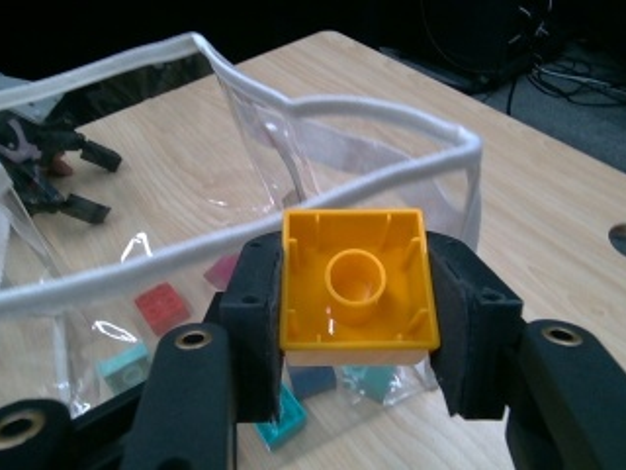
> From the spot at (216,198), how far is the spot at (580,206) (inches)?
About 14.5in.
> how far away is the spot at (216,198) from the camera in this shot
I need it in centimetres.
About 45.0cm.
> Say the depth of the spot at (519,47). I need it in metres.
About 1.621m.
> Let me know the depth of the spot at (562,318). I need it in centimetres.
About 33.8cm.
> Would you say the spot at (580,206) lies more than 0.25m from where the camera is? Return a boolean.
True
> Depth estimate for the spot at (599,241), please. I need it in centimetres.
About 38.8cm.
